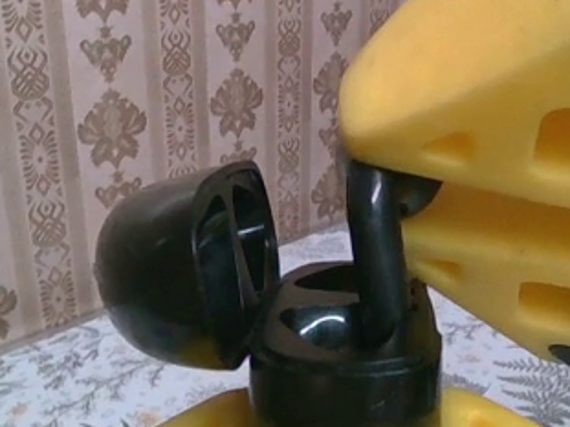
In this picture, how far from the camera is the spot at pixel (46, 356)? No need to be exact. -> 608 mm
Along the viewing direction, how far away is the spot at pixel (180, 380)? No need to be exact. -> 578 mm
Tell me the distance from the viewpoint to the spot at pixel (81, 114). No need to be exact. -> 637 mm
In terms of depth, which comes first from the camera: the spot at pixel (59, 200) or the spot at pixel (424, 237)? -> the spot at pixel (424, 237)
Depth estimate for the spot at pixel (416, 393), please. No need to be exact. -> 69 mm
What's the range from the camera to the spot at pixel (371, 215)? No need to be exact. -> 81 mm
